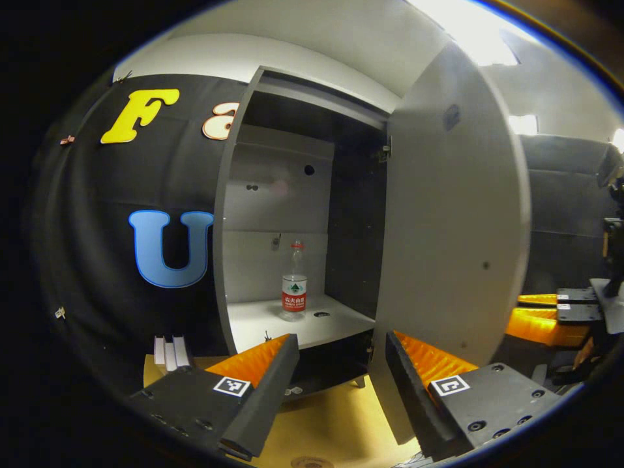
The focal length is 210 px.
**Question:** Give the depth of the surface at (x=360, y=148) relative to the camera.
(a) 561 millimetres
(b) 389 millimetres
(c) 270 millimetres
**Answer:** (a)

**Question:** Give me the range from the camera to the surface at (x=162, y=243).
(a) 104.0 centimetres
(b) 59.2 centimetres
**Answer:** (b)

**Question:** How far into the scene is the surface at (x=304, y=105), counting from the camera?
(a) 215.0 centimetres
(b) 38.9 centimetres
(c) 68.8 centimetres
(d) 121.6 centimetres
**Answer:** (b)

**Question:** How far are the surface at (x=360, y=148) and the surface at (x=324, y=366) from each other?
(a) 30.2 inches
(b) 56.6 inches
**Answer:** (a)

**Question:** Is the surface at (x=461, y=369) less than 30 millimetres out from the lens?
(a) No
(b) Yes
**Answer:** (a)

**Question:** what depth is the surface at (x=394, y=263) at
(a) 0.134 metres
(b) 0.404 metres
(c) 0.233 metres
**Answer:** (b)

